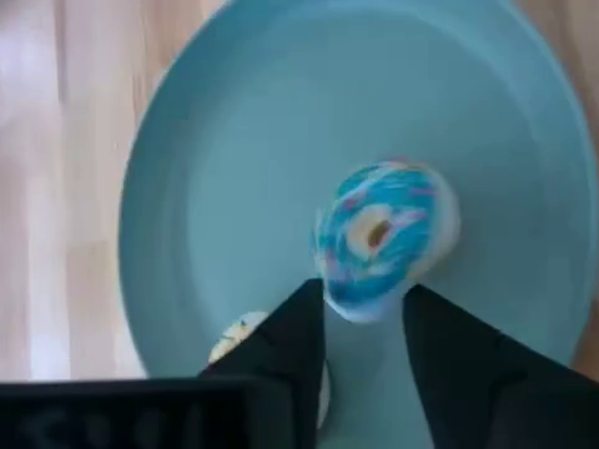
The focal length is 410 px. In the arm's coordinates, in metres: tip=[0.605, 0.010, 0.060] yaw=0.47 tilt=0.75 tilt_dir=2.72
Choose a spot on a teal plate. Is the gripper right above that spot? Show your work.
Teal plate: at (318, 86)
Where the gripper would land: (369, 298)
Offset right in the picture ≈ -0.028 m
Offset up in the picture ≈ 0.080 m
Picture right, in the arm's axes = (cos(yaw), sin(yaw)) = (cos(0.47), sin(0.47)) = (0.892, 0.453)
Picture up, in the arm's axes = (-sin(yaw), cos(yaw)) = (-0.453, 0.892)
Move = offset right × picture right + offset up × picture up = -0.028 × (0.892, 0.453) + 0.080 × (-0.453, 0.892) = (-0.061, 0.059) m
Goal = tip + move = (0.605, 0.010) + (-0.061, 0.059) = (0.544, 0.069) m
Length of the move = √((-0.061)² + 0.059²) = 0.085 m
Lined up (within 0.02 m)? 0.085 ≥ 0.02, so no
